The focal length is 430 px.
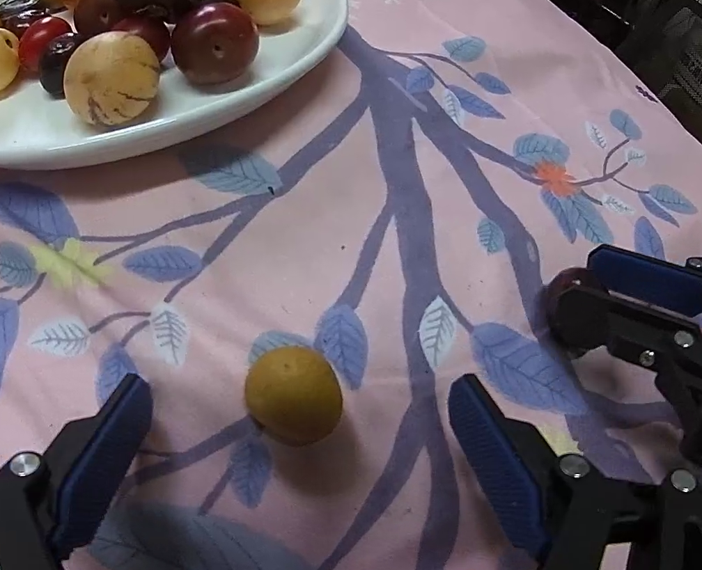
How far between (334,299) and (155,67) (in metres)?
0.121

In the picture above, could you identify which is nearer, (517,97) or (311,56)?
(311,56)

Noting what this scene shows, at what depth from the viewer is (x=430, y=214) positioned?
0.175 metres

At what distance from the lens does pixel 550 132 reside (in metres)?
0.222

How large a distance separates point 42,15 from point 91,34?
0.049 metres

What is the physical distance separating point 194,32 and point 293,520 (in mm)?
188

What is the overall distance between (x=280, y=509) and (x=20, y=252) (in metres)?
0.125

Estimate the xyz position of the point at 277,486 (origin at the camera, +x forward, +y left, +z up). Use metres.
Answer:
(0.112, 0.020, -0.058)

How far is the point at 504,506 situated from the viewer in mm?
82

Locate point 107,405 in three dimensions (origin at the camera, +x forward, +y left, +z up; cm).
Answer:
(9.0, 5.9, -3.1)

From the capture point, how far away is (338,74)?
0.676ft

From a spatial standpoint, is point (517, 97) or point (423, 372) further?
point (517, 97)

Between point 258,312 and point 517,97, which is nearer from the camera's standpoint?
point 258,312

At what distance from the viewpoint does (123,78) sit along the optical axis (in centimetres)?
13.5

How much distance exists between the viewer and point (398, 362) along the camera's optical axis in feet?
0.462

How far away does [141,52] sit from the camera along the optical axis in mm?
138

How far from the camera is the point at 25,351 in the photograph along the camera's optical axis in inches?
4.36

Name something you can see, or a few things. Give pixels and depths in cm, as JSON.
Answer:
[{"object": "yellow fruit", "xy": [294, 394], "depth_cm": 10.8}]
